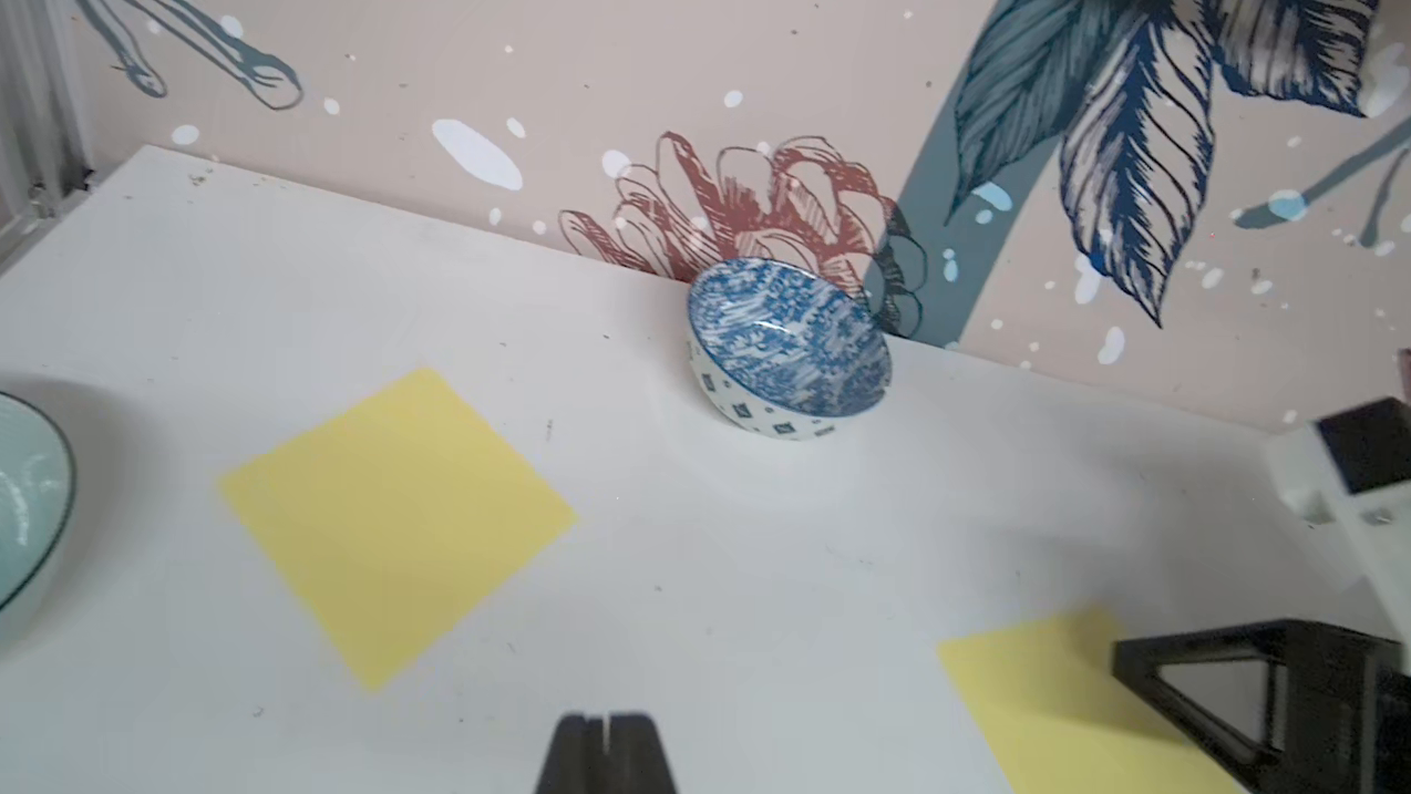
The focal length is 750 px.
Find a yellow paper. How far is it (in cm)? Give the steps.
Position in the image: (398, 512)
Edges: (293, 590), (490, 426)
Span in the image = √((490 - 293)² + (590 - 426)²) = 256 px
Actual span ≈ 11.6 cm
Depth = focal length × actual span / span in the image = 750 × 11.6 / 256 = 34.0 cm
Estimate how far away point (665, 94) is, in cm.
46.4
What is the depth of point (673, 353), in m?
0.47
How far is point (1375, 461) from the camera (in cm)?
27.3
